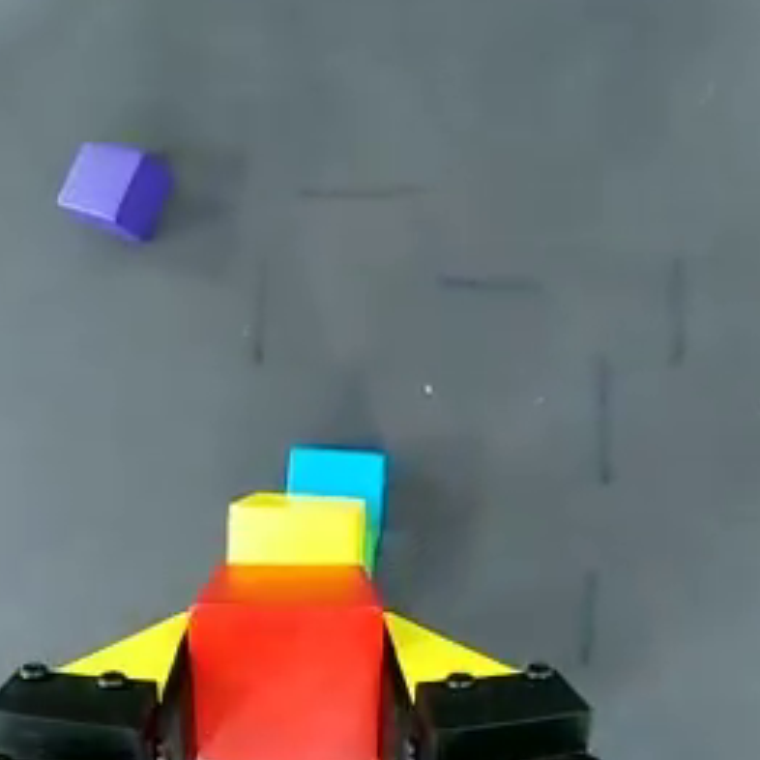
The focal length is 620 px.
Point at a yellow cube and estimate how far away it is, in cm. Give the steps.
Pixel: (274, 529)
Edge pixels: (227, 529), (364, 529)
Apparent span = 364 - 227 = 137 px
True span ≈ 3.1 cm
Depth = focal length · true span / apparent span = 620 · 3.1 / 137 = 14.0 cm
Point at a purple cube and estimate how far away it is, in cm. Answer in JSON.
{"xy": [120, 187], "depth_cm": 21.6}
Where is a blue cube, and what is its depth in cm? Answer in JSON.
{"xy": [320, 471], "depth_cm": 19.6}
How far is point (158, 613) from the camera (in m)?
0.235
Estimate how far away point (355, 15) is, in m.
0.236
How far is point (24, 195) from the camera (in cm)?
26.0
